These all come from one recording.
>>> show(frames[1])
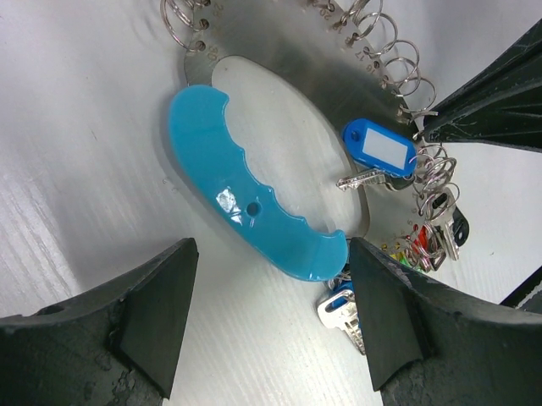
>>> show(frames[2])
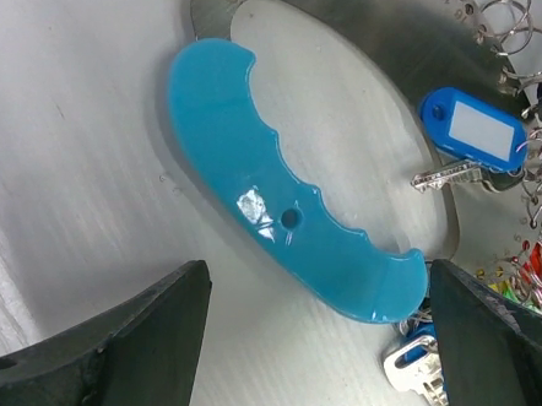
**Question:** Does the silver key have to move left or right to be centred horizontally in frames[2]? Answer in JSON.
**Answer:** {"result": "left"}

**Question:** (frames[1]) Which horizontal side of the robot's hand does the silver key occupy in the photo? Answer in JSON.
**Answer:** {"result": "right"}

